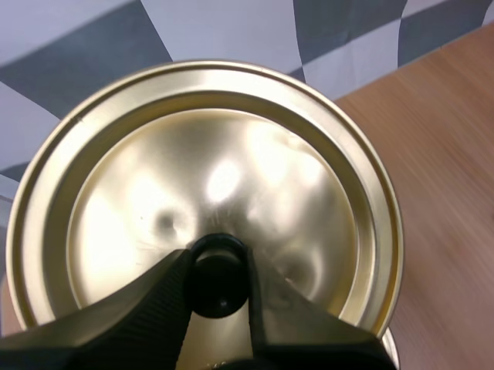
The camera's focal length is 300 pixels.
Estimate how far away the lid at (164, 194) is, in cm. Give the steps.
True size ≈ 17.8 cm
Edge pixels: (18, 191), (396, 201)
Apparent size = √((396 - 18)² + (201 - 191)²) = 378 px
Distance = focal length · true size / apparent size = 300 · 17.8 / 378 = 14.1 cm
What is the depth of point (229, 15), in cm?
33.2
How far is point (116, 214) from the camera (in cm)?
14.9
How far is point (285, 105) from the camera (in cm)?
15.2
